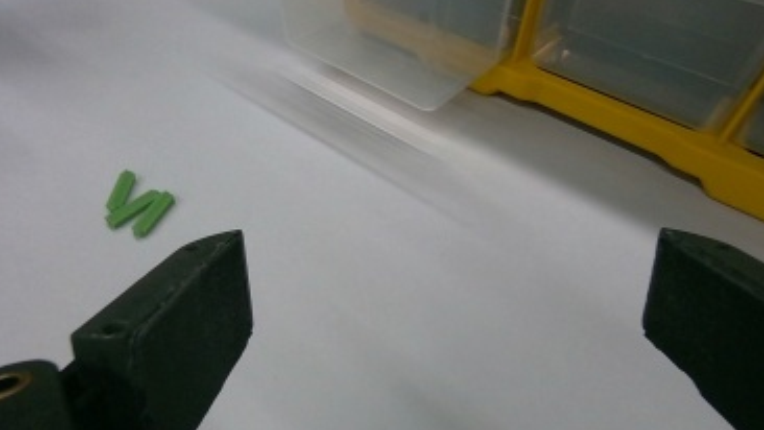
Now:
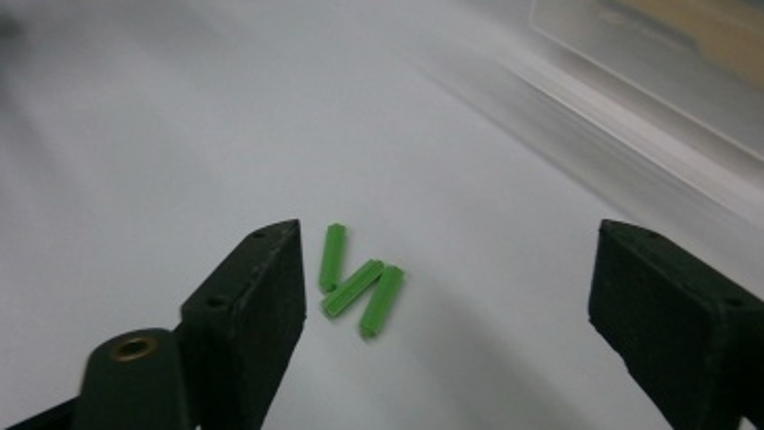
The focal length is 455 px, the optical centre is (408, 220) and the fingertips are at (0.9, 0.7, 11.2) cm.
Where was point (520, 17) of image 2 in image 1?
[280, 37]
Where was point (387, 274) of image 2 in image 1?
[159, 197]
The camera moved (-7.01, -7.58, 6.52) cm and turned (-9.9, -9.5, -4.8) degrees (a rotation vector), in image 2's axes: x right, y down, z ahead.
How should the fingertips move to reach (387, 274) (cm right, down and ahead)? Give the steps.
Match in image 1: (159, 197)
Lens distortion: small
Without the rotation = (159, 197) rotated by (9.9, 9.5, 4.8) degrees = (250, 104)
Shift in y = 104 - 274 = -170 px
Pixels from centre = 104 - 220 = -116 px
Depth = (focal length × move down - pixels from centre × move ahead) / shift = (455 × (-7.58) - (-116) × 6.52) / (-170) = (-3448.9 - (-756.32)) / (-170) = -2692.58 / (-170) = 15.8 cm
Right of the camera = (x - centre x) × depth / focal length = (387 - 408) × 15.8 / 455 = -0.7 cm
Down from the camera = (y - centre y) × depth / focal length = (274 - 220) × 15.8 / 455 = 1.9 cm
Offset = (right, down, depth) - fingertips = (-0.7, 1.9, 15.8) - (0.9, 0.7, 11.2) = (-1.6, 1.2, 4.6) cm
Between the fingers? no
